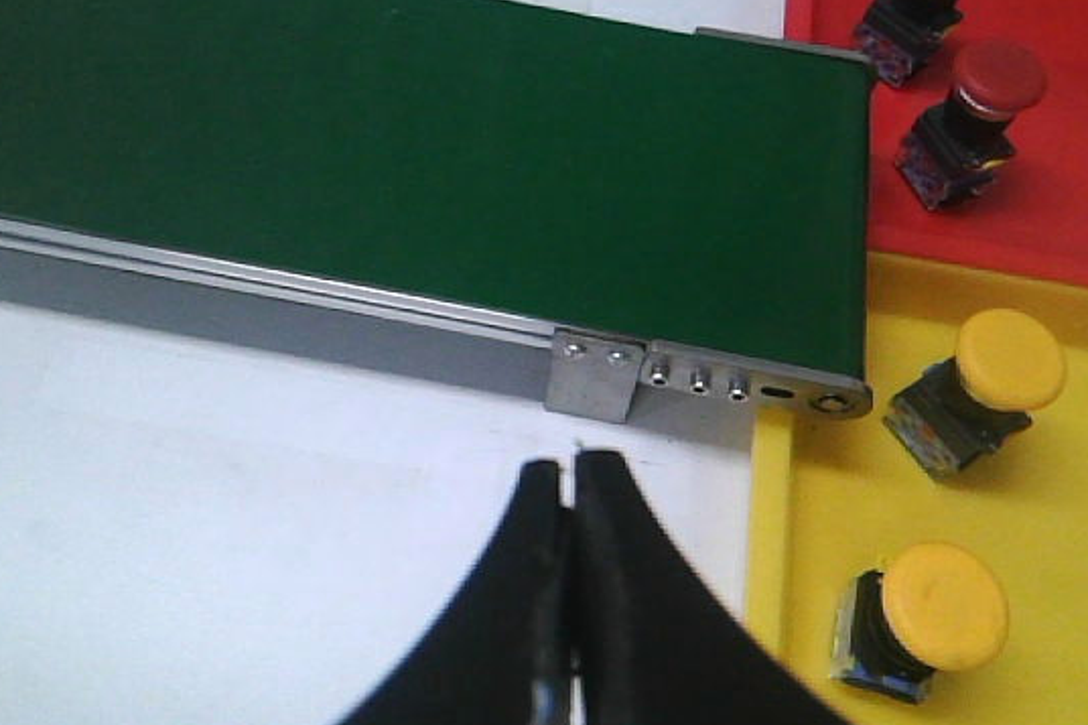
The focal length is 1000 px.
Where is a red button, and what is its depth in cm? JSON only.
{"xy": [1001, 76], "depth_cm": 41.4}
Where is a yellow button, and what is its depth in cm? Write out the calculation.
Location: (1009, 356)
Edge pixels: (957, 360), (1064, 360)
Size in pixels = 1064 - 957 = 107 px
Real size ≈ 3.6 cm
Depth = focal length × real size / size in pixels = 1000 × 3.6 / 107 = 33.6 cm
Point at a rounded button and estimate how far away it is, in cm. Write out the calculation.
Location: (942, 600)
Edge pixels: (944, 543), (944, 669)
Size in pixels = 669 - 543 = 126 px
Real size ≈ 3.6 cm
Depth = focal length × real size / size in pixels = 1000 × 3.6 / 126 = 28.6 cm
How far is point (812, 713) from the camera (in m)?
0.065
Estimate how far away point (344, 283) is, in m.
0.355
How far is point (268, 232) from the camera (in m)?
0.362
